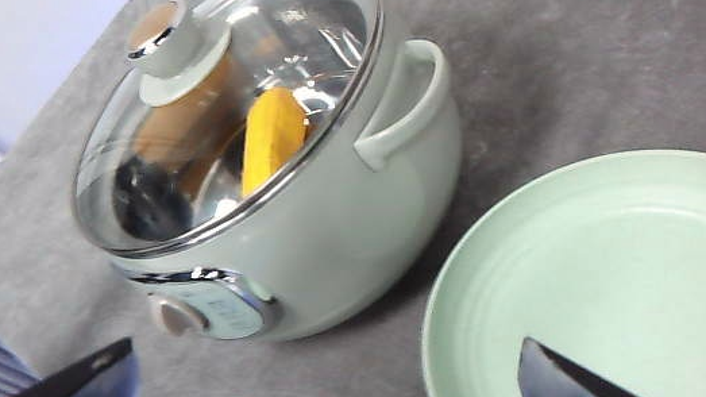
Where does the pot located at x=359, y=224 sit, left or right, with respect to the gripper? Format: JSON
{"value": "right"}
Would the hand remain short of the pot located at x=359, y=224 following a 48 centimeters forward move along its axis? Format: JSON
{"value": false}
